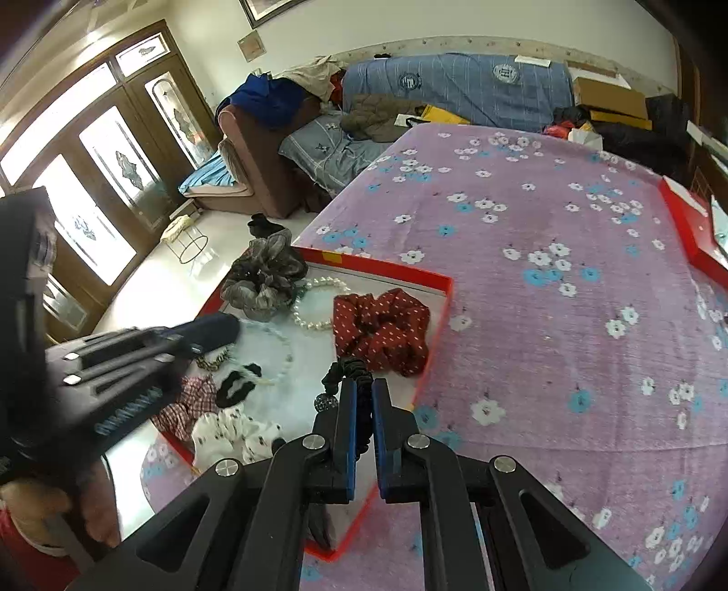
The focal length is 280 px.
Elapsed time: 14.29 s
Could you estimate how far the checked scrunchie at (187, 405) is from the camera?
9.4 inches.
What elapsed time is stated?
The stated elapsed time is 14.29 s.
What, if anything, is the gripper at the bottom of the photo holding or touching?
A black hair tie with a dark bead.
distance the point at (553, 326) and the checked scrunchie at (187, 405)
14.7 inches.
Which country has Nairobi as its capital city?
Kenya.
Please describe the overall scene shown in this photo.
A red-rimmed tray with a white base, holding scrunchies and other hair accessories, rests on a purple surface patterned with white and blue flowers. Black gripper jaws extend over the tray, and another black device held by a hand is visible on the left. Behind them are an armchair, a blue-covered seat with items piled on it, and wooden doors with glass panels.
